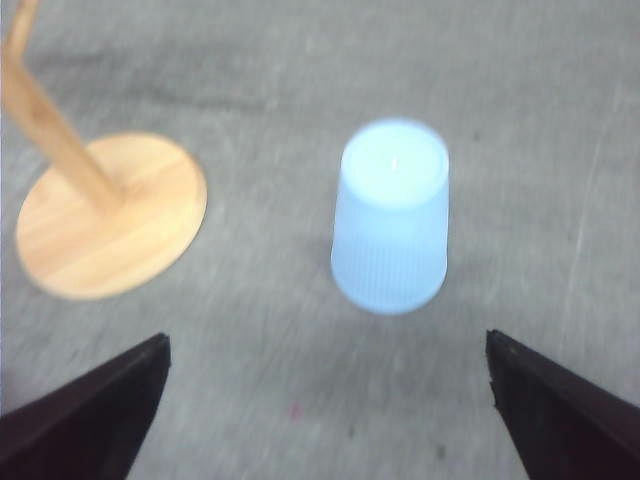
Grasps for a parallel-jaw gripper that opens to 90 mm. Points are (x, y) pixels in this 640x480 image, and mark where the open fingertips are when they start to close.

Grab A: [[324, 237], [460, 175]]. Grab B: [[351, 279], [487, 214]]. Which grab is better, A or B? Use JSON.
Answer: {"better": "A", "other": "slips"}

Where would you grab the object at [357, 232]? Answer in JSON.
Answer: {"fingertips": [[321, 204], [463, 213]]}

